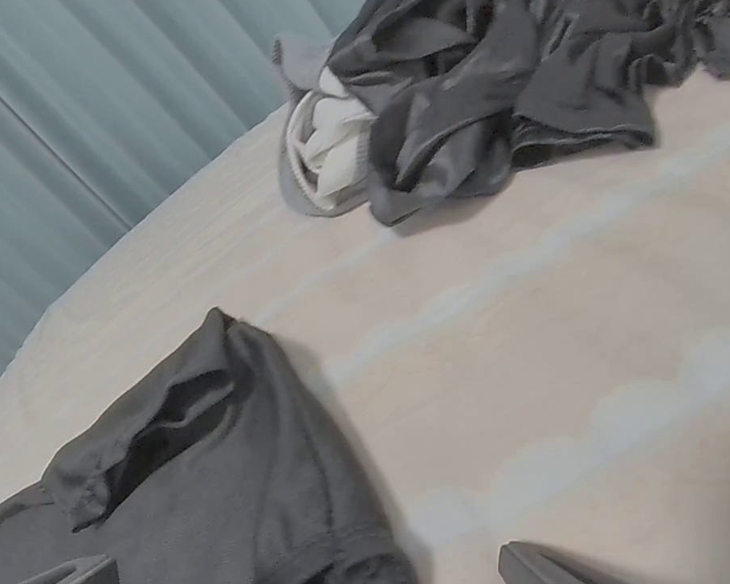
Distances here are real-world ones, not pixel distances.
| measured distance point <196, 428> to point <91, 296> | 725 mm |
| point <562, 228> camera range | 159 mm |
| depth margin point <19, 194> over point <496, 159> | 1080 mm |
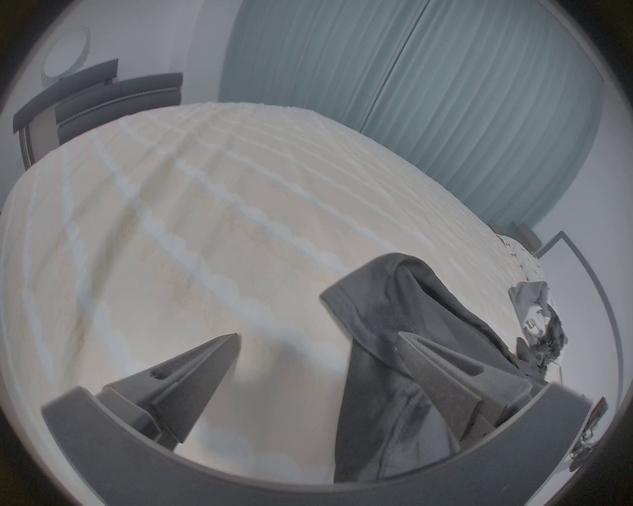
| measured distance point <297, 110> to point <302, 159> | 751 mm |
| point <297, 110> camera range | 745 mm |
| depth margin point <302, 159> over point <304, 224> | 107 mm |
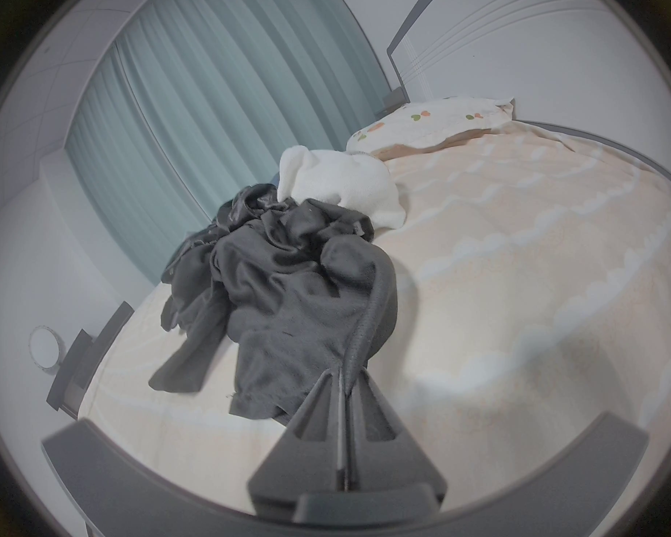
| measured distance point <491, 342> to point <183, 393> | 281 mm |
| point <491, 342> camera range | 76 mm |
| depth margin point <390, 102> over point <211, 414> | 749 mm |
